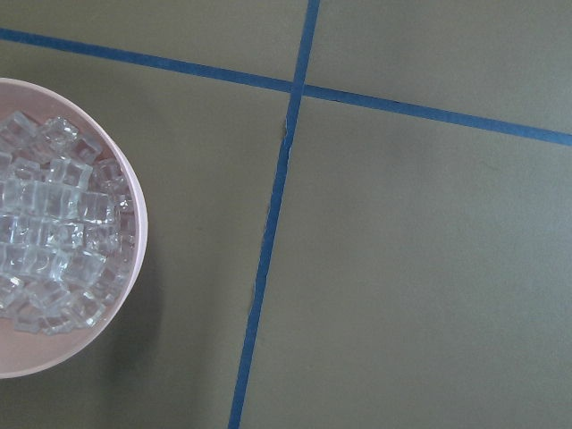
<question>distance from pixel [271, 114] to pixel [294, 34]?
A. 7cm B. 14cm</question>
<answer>A. 7cm</answer>
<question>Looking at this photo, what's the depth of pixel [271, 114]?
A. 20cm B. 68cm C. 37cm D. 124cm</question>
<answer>C. 37cm</answer>
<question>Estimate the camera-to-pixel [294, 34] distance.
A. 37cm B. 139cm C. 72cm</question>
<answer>A. 37cm</answer>
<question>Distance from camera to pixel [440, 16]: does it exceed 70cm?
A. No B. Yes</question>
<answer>A. No</answer>
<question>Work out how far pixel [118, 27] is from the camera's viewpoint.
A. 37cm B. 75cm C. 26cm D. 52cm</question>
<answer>A. 37cm</answer>
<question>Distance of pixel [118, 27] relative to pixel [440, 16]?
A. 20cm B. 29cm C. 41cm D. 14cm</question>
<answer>B. 29cm</answer>
